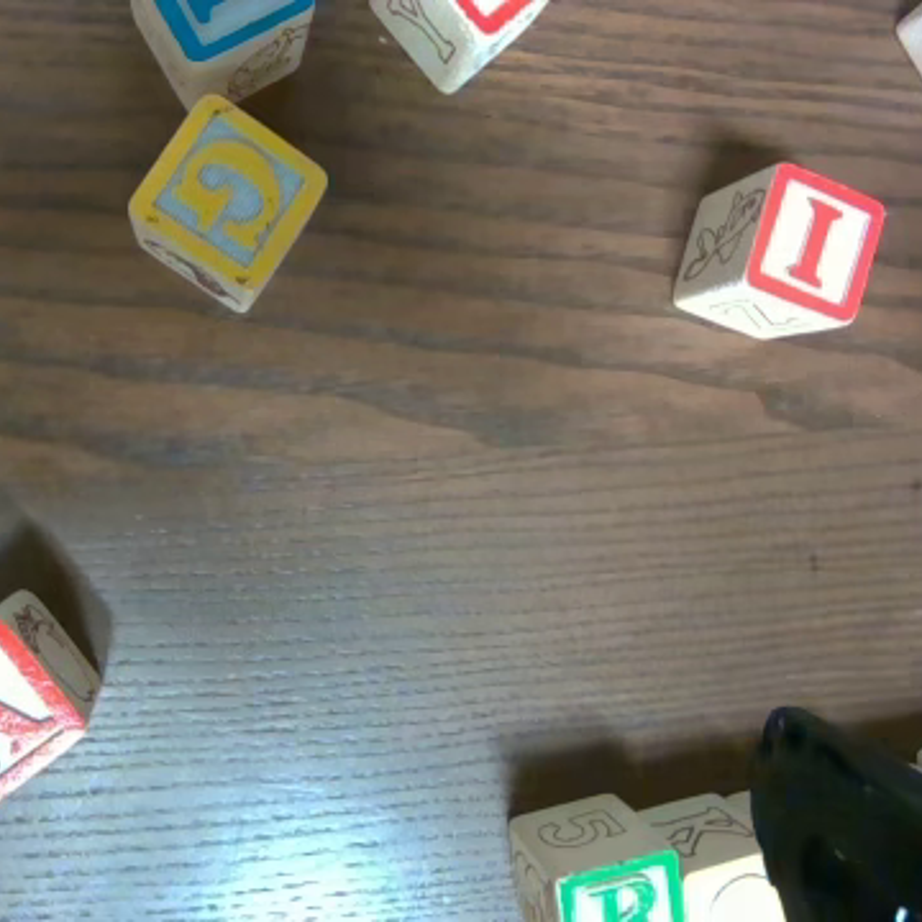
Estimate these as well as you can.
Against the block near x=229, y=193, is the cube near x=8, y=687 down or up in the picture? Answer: Down.
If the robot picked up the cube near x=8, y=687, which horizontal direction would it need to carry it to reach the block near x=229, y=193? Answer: Right.
